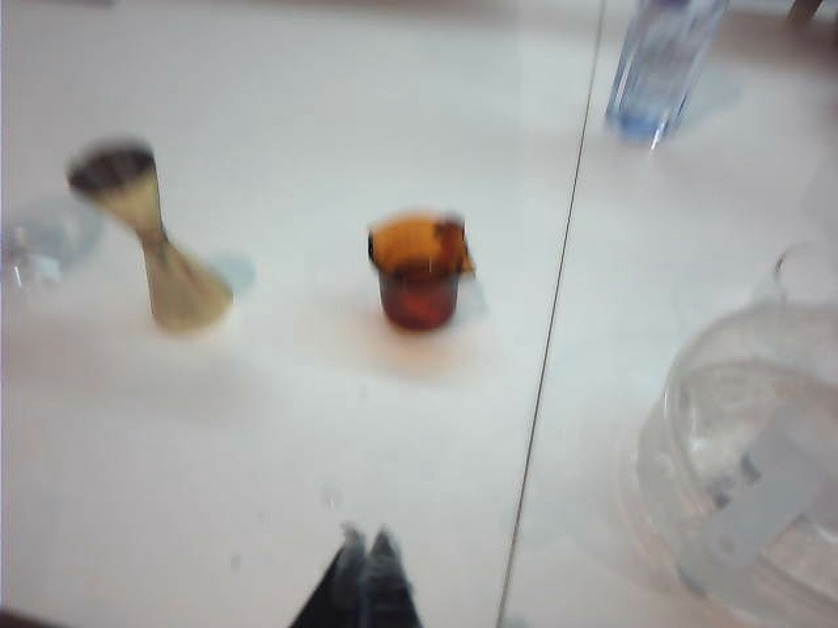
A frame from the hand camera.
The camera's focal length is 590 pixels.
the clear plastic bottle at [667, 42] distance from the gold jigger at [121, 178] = 14.6 in
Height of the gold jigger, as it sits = 4.7 in
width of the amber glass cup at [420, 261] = 2.2 in
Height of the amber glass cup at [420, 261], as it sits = 2.4 in
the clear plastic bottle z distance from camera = 16.8 in
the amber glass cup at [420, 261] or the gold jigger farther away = the amber glass cup
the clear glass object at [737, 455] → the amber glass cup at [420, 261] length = 8.4 in
